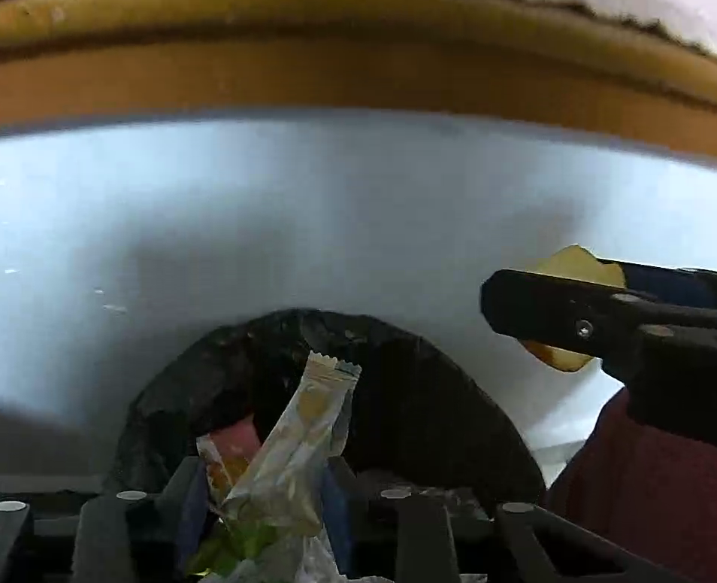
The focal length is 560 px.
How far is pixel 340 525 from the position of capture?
10.1cm

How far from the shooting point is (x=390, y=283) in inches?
14.46

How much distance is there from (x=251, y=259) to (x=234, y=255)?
0.42 inches

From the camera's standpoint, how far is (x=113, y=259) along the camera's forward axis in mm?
297

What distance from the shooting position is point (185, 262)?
312mm

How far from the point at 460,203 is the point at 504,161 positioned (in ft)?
0.122

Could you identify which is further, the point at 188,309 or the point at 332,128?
the point at 188,309

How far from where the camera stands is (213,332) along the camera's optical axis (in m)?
0.354

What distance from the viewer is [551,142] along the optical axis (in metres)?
0.290

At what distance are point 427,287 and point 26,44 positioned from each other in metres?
0.287

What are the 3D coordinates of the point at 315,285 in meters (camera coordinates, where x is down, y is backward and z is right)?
(-0.004, -0.354, -0.027)

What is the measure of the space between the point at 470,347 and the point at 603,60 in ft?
0.958

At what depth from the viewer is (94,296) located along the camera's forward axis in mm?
318

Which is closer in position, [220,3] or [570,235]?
[220,3]

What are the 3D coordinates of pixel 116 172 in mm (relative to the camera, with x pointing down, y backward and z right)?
(-59, -247, -113)

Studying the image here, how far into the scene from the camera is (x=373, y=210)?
1.012 feet

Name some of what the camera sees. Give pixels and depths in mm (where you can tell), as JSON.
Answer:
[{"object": "white panel", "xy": [46, 275], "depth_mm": 294}, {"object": "crinkly snack wrapper", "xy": [288, 463]}, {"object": "black trash bag", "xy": [423, 387], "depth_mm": 383}]

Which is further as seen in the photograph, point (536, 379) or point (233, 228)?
point (536, 379)
